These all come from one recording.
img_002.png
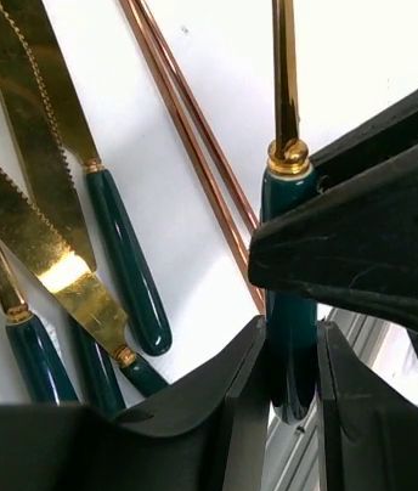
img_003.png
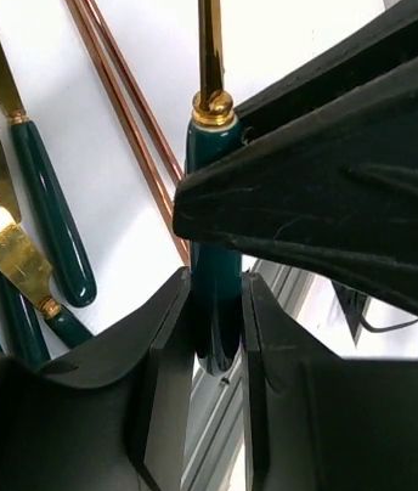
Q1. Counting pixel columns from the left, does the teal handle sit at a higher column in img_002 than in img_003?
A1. Yes

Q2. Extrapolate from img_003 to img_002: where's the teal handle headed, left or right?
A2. Right

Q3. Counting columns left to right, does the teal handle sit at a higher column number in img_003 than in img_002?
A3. No

